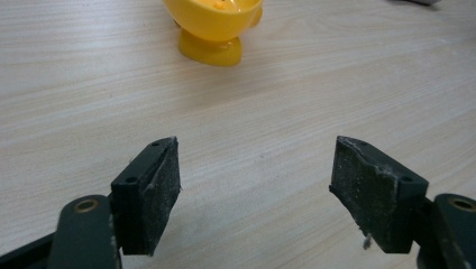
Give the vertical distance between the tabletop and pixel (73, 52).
0 millimetres
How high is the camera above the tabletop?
125 millimetres
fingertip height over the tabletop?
31 millimetres
